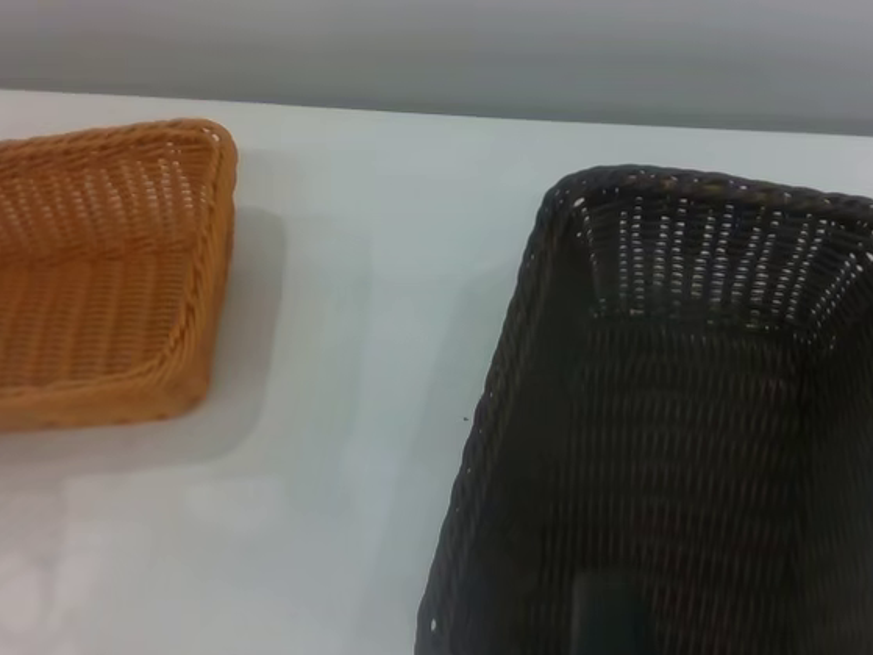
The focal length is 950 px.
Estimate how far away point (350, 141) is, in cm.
71.1
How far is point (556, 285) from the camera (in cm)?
51.1
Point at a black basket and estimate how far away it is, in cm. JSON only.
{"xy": [716, 452], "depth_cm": 52.3}
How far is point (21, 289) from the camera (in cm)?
65.2
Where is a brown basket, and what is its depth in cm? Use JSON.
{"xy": [100, 274], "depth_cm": 65.0}
